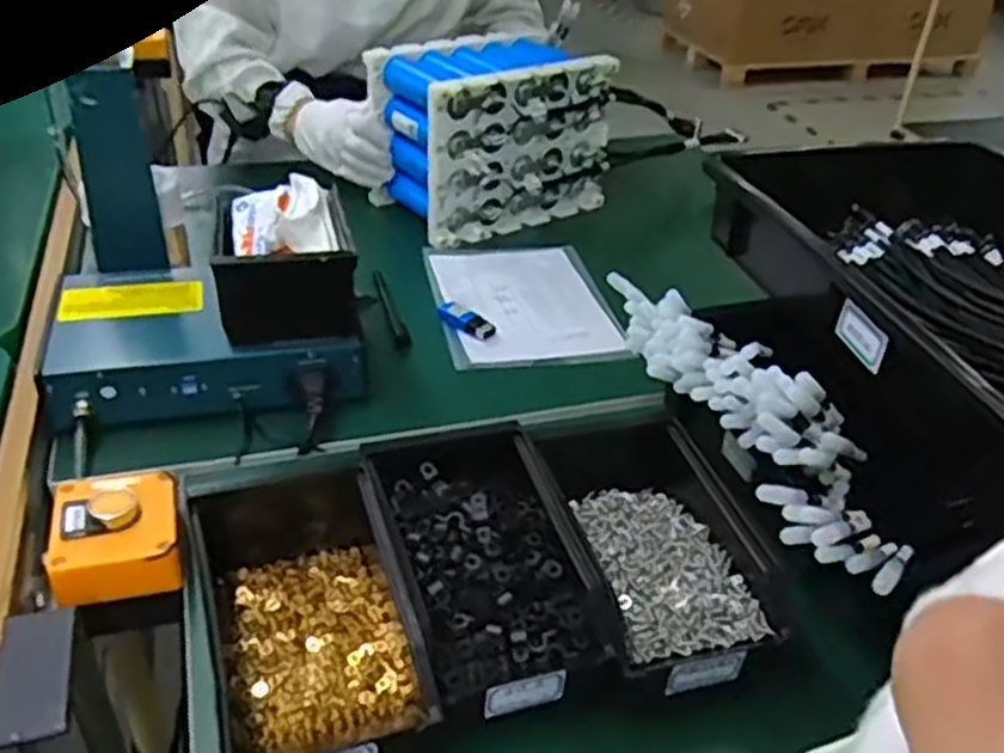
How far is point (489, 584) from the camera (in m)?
0.49
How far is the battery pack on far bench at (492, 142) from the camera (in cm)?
100.5
